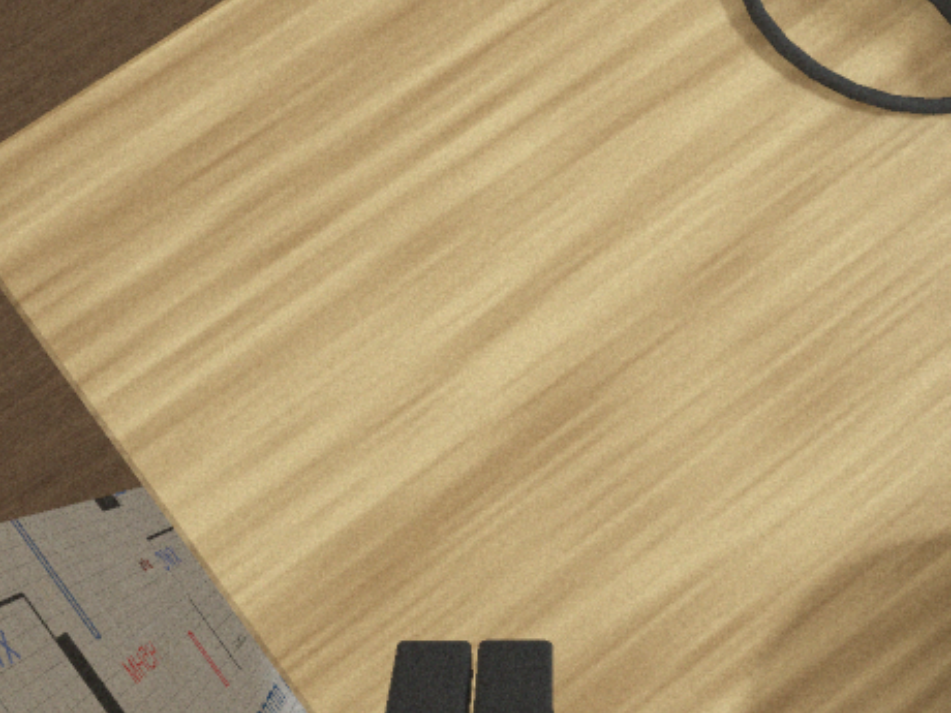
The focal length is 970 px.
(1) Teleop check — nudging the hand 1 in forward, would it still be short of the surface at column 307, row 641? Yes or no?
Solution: Yes
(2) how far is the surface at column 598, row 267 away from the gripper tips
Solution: The fingertips are 4.9 in from the surface at column 598, row 267.
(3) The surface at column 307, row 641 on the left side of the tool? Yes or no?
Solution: Yes
